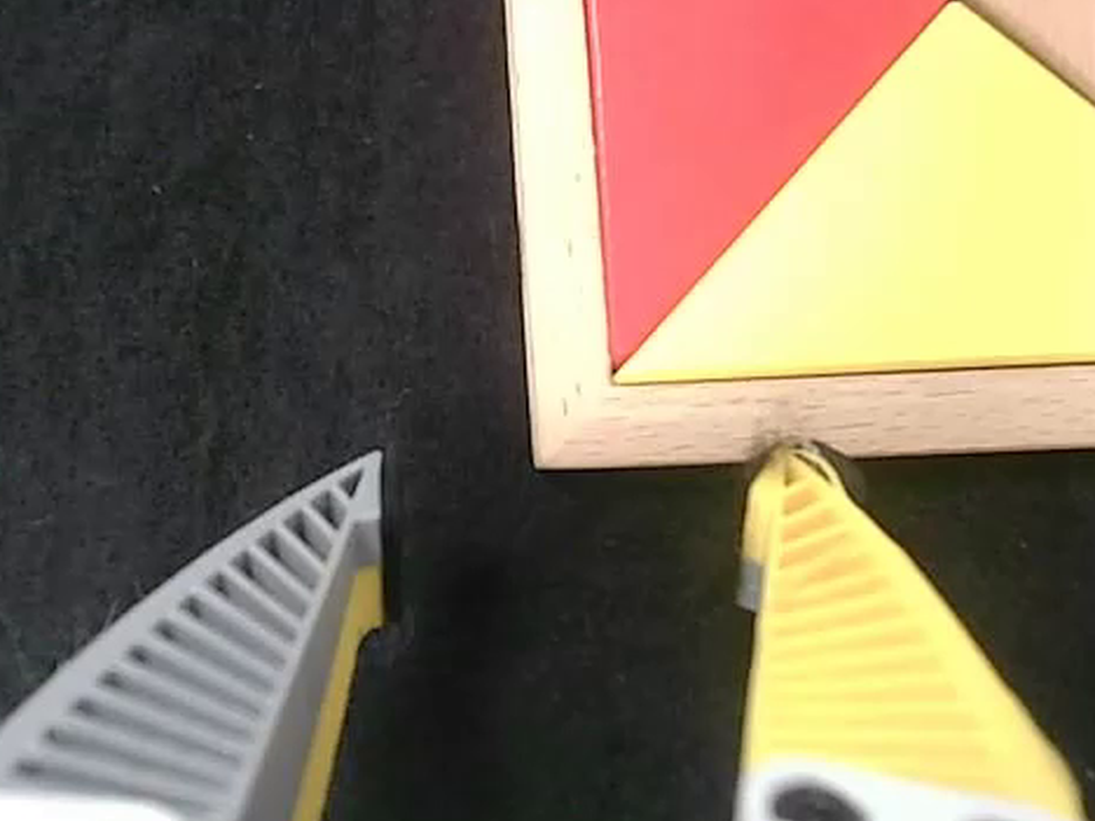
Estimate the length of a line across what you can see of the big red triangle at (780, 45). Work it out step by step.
Physical span: about 4.2 cm
Edges: (589, 59), (916, 36)
Span in pixels = sqrt((916 - 589)^2 + (59 - 36)^2) = 328 px
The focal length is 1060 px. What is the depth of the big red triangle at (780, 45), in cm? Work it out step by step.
Depth = focal length * physical span / span in pixels = 1060 * 4.2 / 328 = 13.6 cm
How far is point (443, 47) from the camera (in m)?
0.145
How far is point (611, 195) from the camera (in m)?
0.136
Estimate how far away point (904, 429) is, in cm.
13.1
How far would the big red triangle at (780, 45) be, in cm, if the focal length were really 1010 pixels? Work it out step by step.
Depth = focal length * physical span / span in pixels = 1010 * 4.2 / 328 = 12.9 cm
